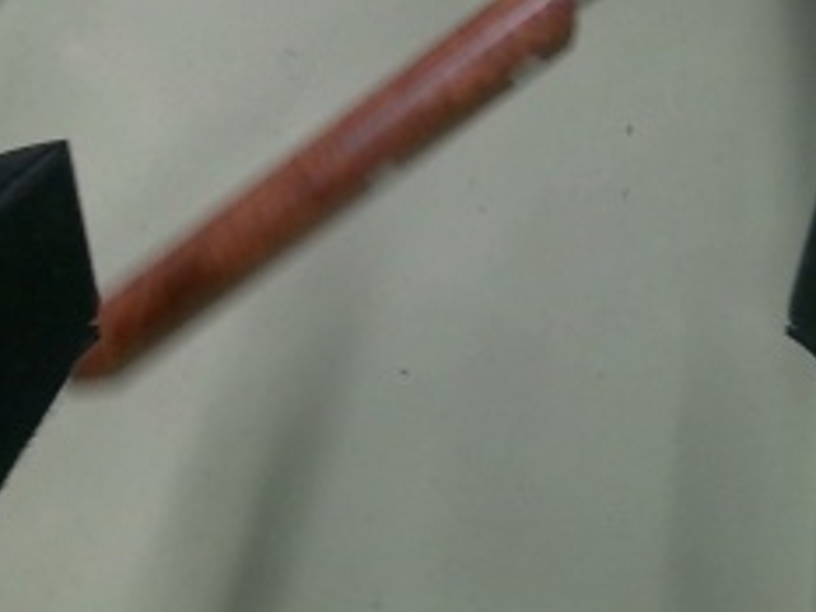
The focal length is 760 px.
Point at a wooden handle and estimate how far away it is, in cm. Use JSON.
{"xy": [520, 29], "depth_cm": 10.9}
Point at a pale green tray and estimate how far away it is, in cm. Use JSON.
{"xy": [492, 449], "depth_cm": 18.4}
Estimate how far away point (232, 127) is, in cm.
21.1
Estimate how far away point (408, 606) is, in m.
0.17
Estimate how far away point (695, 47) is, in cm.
24.4
